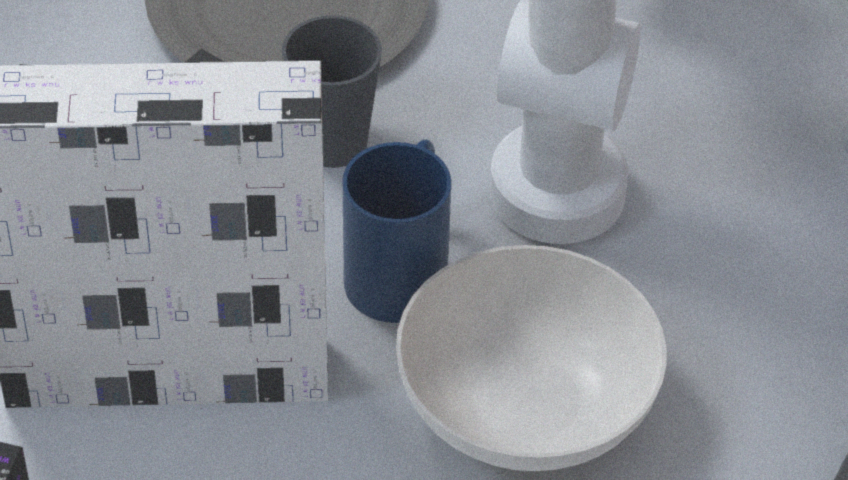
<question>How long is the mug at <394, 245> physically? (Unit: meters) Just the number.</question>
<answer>0.13</answer>
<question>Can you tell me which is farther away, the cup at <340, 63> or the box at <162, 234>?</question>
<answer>cup</answer>
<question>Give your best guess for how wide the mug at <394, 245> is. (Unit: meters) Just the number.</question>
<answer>0.07</answer>
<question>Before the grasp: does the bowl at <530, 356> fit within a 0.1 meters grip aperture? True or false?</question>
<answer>False.</answer>
